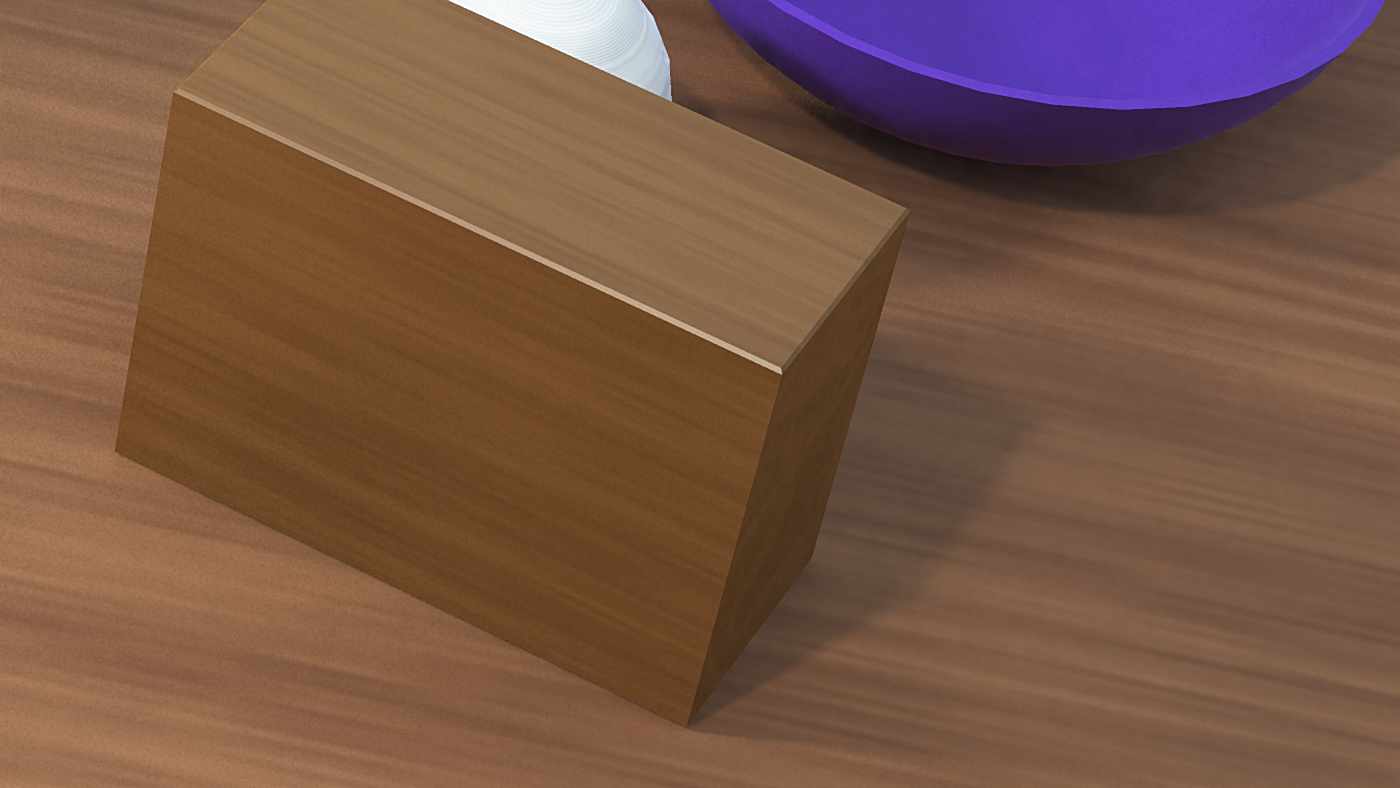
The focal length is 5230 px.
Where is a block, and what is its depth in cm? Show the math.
Location: (504, 333)
Opposite edges: (159, 178), (832, 484)
Size in pixels = √((832 − 159)² + (484 − 178)²) = 739 px
Actual size ≈ 13.4 cm
Depth = focal length × actual size ÷ size in pixels = 5230 × 13.4 ÷ 739 = 94.8 cm
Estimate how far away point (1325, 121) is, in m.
1.094
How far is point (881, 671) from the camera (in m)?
0.942
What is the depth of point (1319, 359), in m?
1.034
